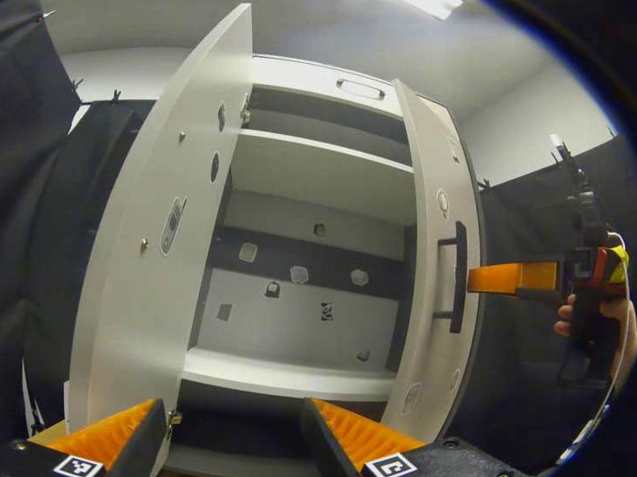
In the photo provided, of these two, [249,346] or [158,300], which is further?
[249,346]

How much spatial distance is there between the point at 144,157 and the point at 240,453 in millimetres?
565

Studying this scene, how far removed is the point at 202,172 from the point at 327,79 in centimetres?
48.4

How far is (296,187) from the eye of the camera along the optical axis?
24.91 inches

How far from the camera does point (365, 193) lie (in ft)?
2.063

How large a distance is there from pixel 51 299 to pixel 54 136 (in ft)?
2.057

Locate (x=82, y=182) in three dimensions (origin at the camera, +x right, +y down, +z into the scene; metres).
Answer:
(-0.728, -0.241, 0.635)

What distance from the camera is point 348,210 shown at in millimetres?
729

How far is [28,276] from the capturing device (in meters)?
0.441

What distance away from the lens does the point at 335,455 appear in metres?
0.076

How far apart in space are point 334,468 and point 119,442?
8.9cm

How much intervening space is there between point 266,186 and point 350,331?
45.4cm

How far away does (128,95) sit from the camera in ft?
2.826

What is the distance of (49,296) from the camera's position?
48.2 cm

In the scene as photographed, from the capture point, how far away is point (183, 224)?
8.46 inches

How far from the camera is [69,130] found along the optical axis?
64.3cm

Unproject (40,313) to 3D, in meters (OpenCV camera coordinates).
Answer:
(-0.756, 0.220, 0.445)

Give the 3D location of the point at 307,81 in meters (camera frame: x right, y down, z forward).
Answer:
(0.007, -0.400, 0.533)

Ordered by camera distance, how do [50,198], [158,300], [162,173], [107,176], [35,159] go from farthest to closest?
1. [107,176]
2. [50,198]
3. [35,159]
4. [158,300]
5. [162,173]

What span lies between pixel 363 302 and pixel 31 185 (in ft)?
3.367

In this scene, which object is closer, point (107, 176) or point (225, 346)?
point (225, 346)

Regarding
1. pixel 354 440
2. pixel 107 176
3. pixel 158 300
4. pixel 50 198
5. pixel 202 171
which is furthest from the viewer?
pixel 107 176

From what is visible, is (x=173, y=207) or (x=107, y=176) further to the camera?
(x=107, y=176)
